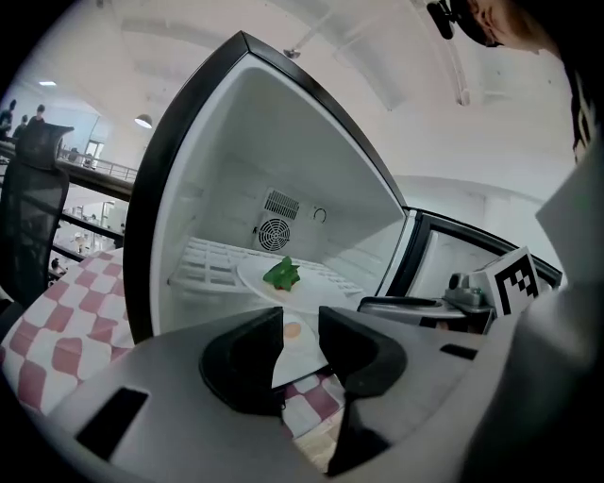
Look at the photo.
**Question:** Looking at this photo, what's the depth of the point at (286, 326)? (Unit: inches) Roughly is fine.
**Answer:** around 13 in

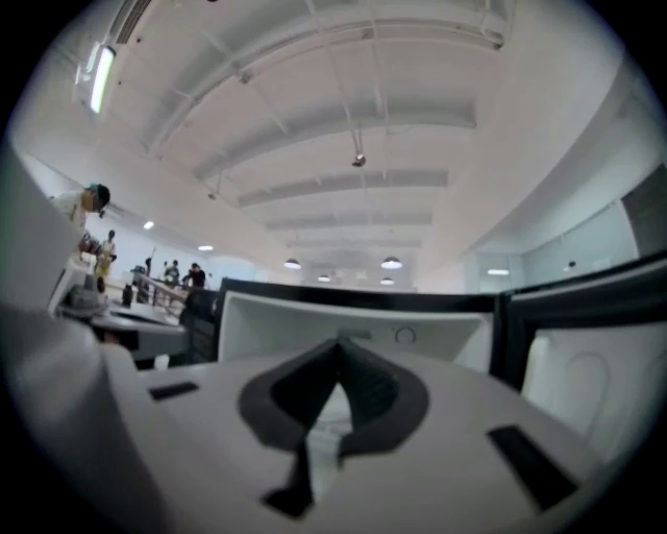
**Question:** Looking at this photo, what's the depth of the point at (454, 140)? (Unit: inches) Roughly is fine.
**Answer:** around 68 in

